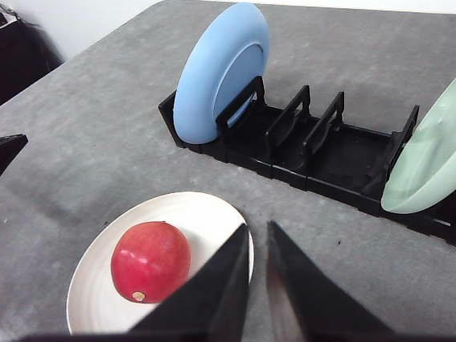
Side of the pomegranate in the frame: left.
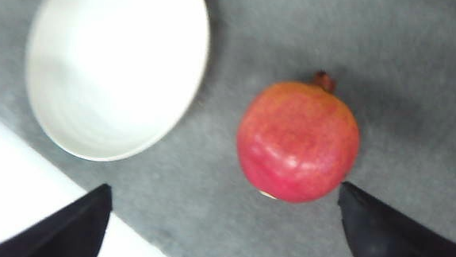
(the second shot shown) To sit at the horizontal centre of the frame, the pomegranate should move left.
